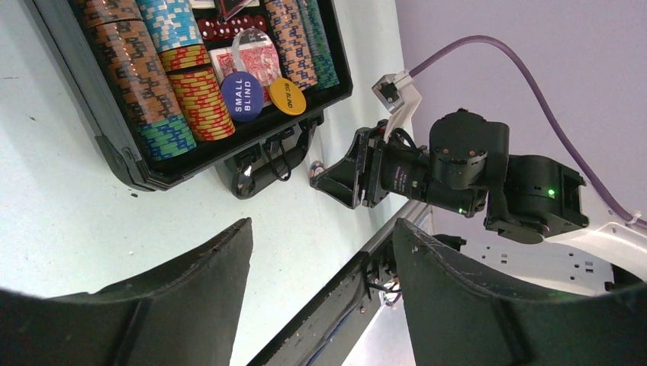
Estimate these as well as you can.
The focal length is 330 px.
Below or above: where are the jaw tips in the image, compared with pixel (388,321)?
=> Above.
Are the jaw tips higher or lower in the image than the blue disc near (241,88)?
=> Lower.
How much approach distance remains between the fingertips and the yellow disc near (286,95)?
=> 22.5 cm.
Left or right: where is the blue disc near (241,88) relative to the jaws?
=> Left.
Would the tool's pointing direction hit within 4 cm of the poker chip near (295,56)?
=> No.
